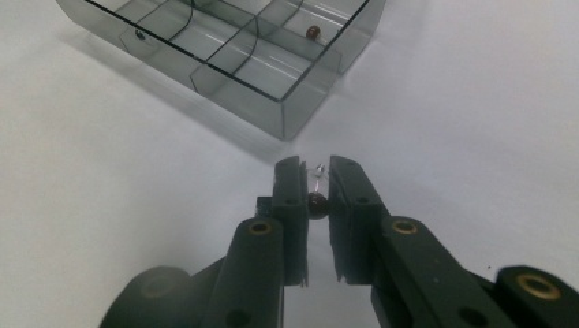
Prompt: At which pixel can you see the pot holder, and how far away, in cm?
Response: not visible

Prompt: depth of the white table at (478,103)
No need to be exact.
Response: 19 centimetres

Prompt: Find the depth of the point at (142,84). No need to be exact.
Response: 19 centimetres

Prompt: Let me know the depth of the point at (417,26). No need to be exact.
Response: 22 centimetres

